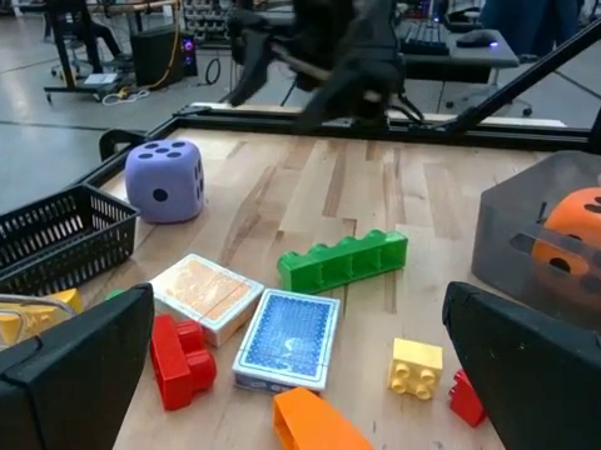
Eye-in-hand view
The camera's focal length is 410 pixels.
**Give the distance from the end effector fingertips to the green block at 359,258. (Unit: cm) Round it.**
That's about 28 centimeters.

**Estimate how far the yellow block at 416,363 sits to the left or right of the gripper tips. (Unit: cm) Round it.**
I'd say 9 centimeters to the right.

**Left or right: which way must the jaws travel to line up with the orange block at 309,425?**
right

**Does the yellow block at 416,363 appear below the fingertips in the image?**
Yes.

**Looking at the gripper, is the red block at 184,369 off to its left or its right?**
Left for the red block at 184,369.

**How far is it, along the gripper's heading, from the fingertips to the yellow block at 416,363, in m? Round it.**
0.12 meters in the pointing direction.

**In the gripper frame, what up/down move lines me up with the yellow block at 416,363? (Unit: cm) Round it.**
Move the gripper 12 centimeters down.

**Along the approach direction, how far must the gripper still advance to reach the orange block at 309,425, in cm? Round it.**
8 centimeters ahead.

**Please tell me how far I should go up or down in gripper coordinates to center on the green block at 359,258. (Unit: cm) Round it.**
Move the gripper 10 centimeters down.

